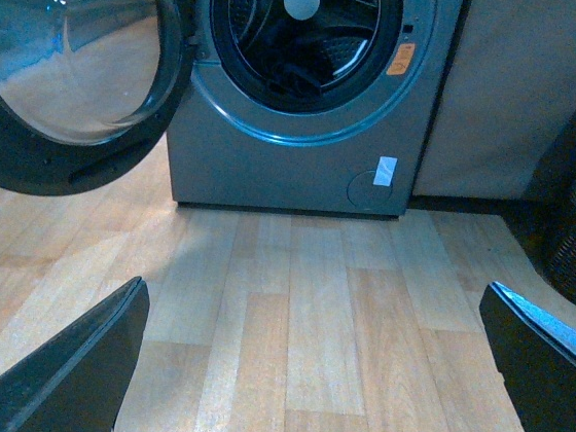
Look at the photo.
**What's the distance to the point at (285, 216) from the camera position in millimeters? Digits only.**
1131

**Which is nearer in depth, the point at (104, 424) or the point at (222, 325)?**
point at (104, 424)

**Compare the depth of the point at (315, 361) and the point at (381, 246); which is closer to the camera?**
point at (315, 361)

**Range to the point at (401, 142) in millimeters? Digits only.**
1005

